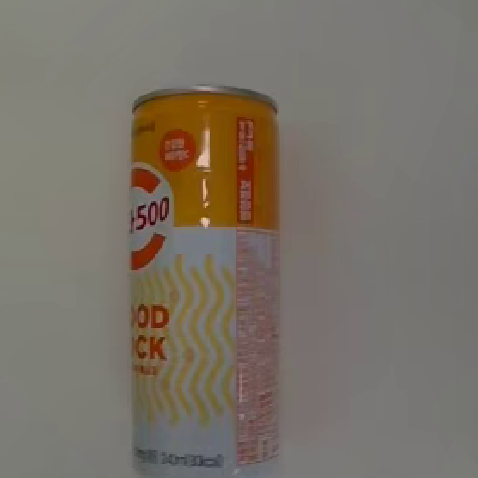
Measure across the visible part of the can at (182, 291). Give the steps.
Actual size ≈ 5.1 cm
Edges: (129, 291), (279, 291)
Apparent size = 279 - 129 = 150 px
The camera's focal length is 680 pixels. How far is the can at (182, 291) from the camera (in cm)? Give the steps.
Distance from the camera = focal length * actual size / apparent size = 680 * 5.1 / 150 = 23.1 cm
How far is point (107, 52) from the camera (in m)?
0.281
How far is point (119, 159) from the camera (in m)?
0.280
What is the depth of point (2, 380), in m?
0.296
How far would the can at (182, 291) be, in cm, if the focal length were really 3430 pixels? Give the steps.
Distance from the camera = focal length * actual size / apparent size = 3430 * 5.1 / 150 = 116.6 cm
